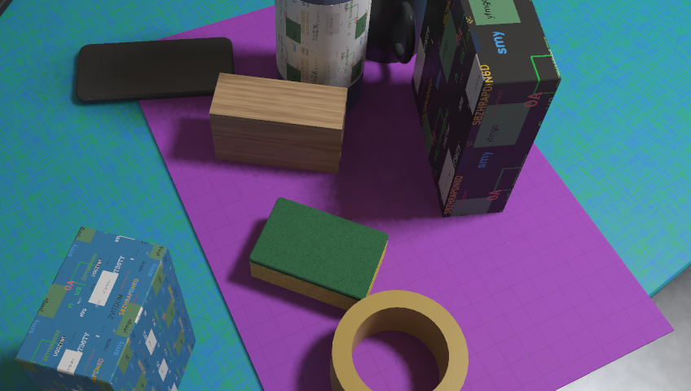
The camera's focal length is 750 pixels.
The scene depth at the phone at pixel 151,69 is 77.6 centimeters.
When the box at pixel 481,98 and the mug at pixel 393,30 are compared by distance to the camera, the closer is the box.
Of the point at 18,261 and the point at 245,10, the one with the larger depth is the point at 245,10.
Of the two, the point at 433,325 and the point at 199,47, the one nearest the camera is the point at 433,325.
The point at 439,92 lies at roughly 67.9 centimeters from the camera.
The actual distance between the mug at pixel 393,30 and the box at pixel 481,98 is close to 23.4 centimeters.
Relative to the camera, the point at 471,56 sits at a depth of 57.5 centimeters.
Between the point at 528,226 and the phone at pixel 151,69, the distance is 40.9 centimeters.
